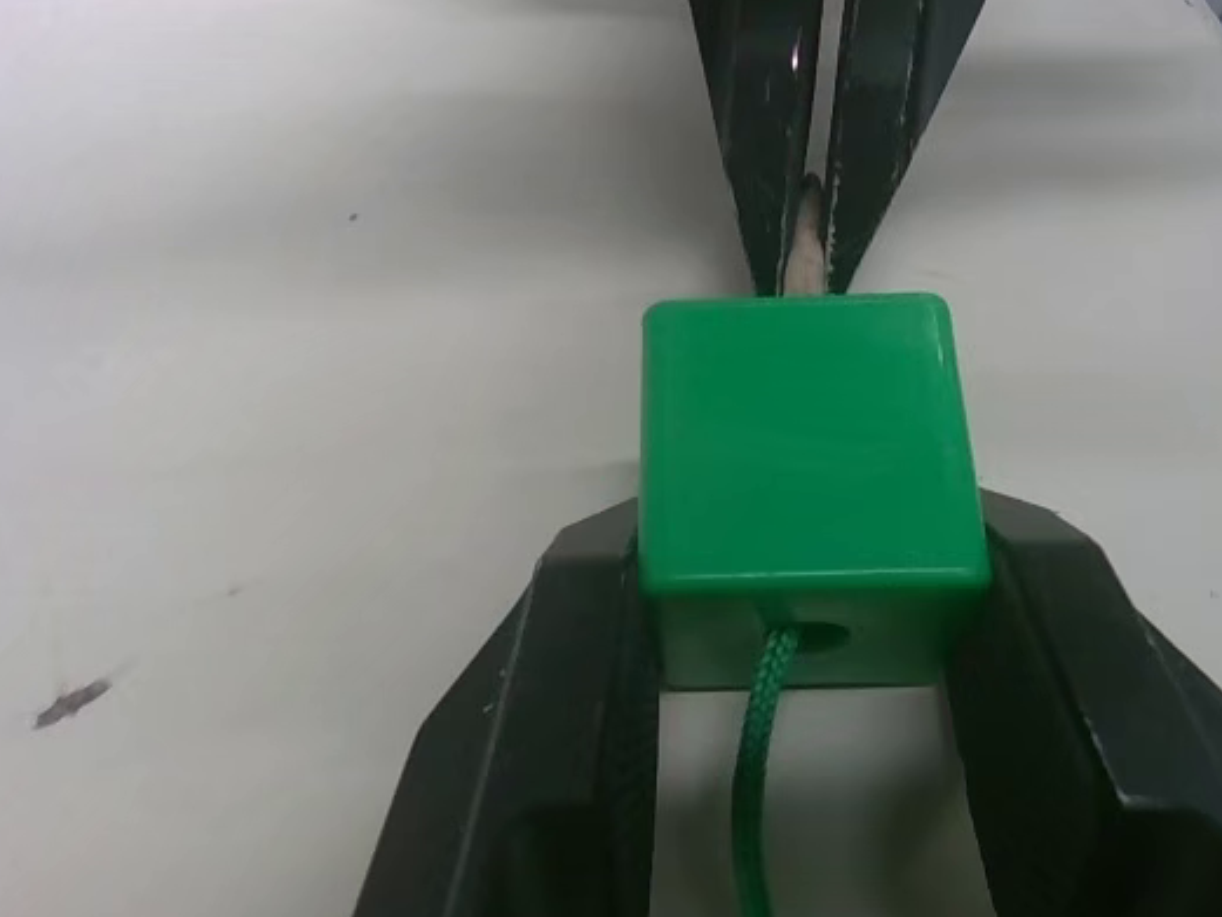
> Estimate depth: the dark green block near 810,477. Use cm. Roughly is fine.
8
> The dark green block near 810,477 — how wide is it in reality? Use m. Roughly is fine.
0.03
